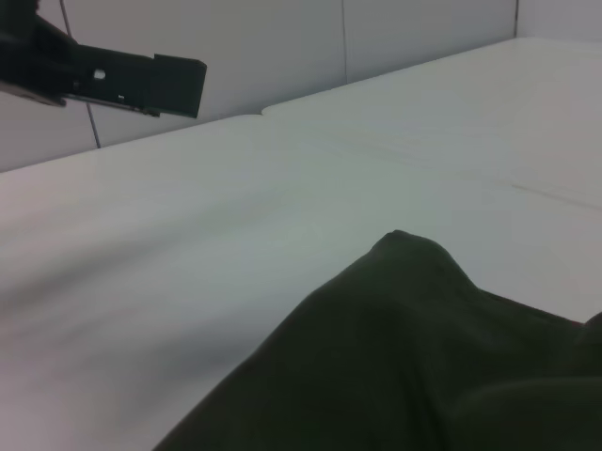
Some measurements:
Question: How much farther away does the point at (586, 70) sit than the point at (404, 187)?
Answer: 31.8 cm.

Question: depth of the point at (272, 33)
Answer: 79.7 cm.

Question: In this picture, how far from the camera is the point at (152, 31)?
Answer: 69.9 cm.

Question: The point at (162, 25) is how far from the camera?
Answer: 70.4 cm.

Question: What's the distance to the point at (60, 14) from the camera position?
Answer: 63.4 cm.

Question: distance from camera to the point at (71, 149)?
Answer: 68.8 cm.

